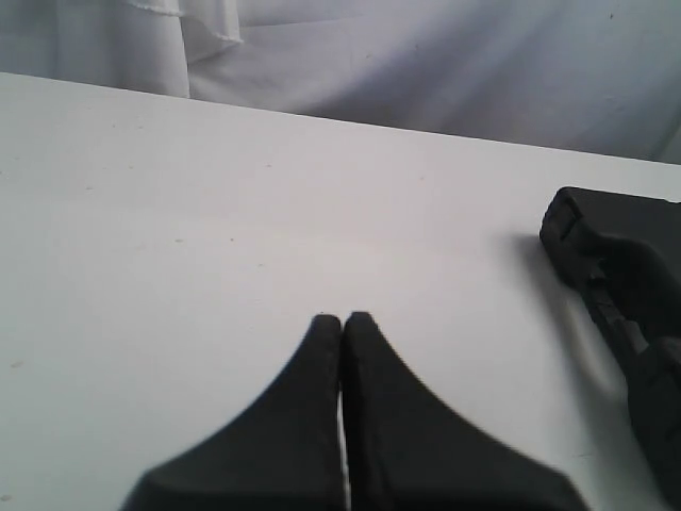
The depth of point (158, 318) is 35.3 centimetres.
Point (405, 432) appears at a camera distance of 6.9 centimetres.
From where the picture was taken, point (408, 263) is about 43.4 centimetres away.
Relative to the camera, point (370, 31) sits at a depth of 80.9 centimetres.
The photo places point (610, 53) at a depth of 79.8 centimetres.
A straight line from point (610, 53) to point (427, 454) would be 88.7 centimetres long.
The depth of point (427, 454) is 6.3 centimetres.
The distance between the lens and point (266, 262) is 41.4 centimetres.
